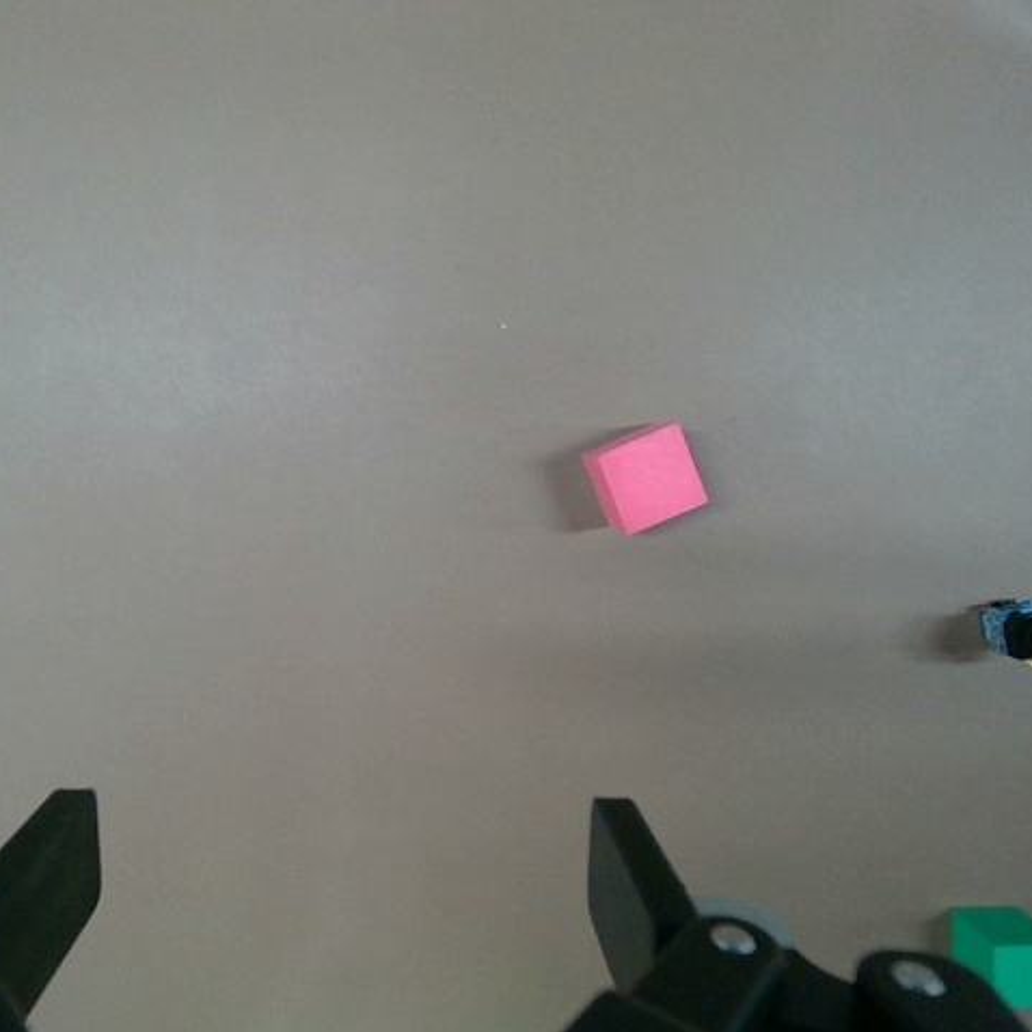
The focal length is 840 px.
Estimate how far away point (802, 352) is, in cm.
61.4
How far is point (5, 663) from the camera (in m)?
0.669
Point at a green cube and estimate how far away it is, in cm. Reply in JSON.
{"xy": [1002, 944], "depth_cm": 60.8}
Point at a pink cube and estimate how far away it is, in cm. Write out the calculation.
Position in the image: (646, 480)
Opposite edges: (600, 496), (692, 459)
Apparent size = sqrt((692 - 600)^2 + (496 - 459)^2) = 99 px
Real size: about 6.6 cm
Depth = focal length * real size / apparent size = 840 * 6.6 / 99 = 56.0 cm
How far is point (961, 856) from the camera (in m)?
0.649
